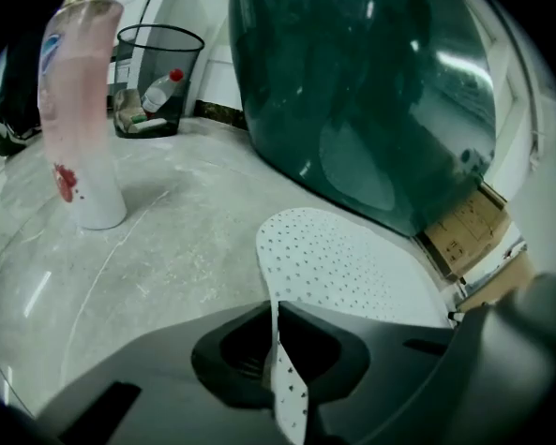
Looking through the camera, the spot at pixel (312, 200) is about 32.1 centimeters away.
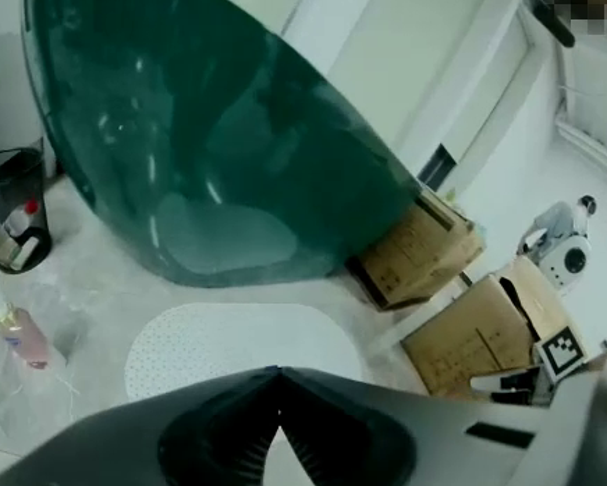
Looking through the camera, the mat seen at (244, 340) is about 51.8 centimeters away.
